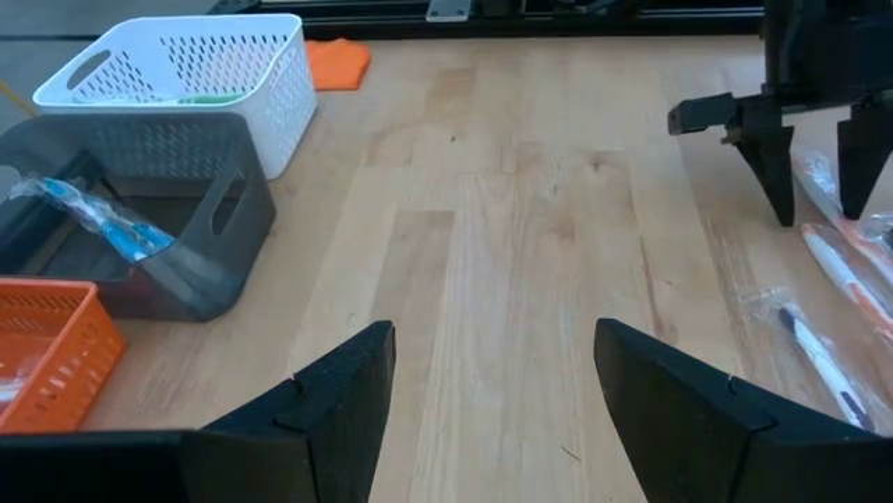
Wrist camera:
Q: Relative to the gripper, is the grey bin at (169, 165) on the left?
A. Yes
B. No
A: A
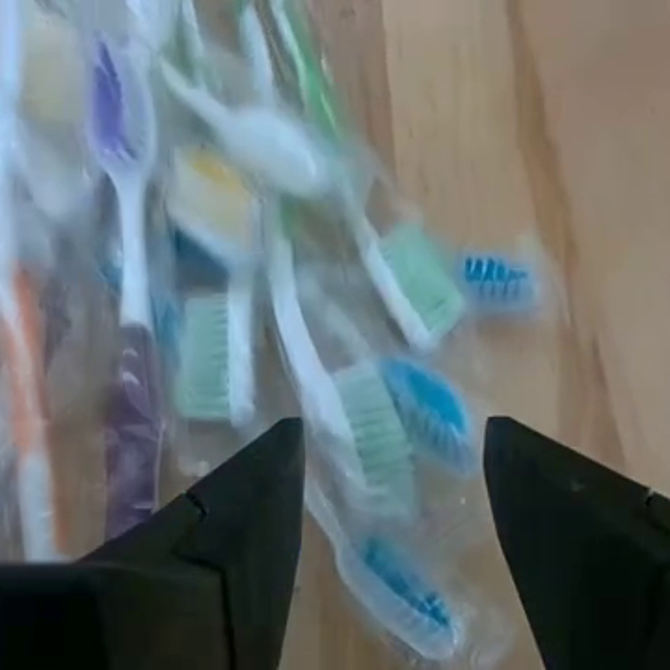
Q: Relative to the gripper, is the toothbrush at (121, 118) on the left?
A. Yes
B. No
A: A
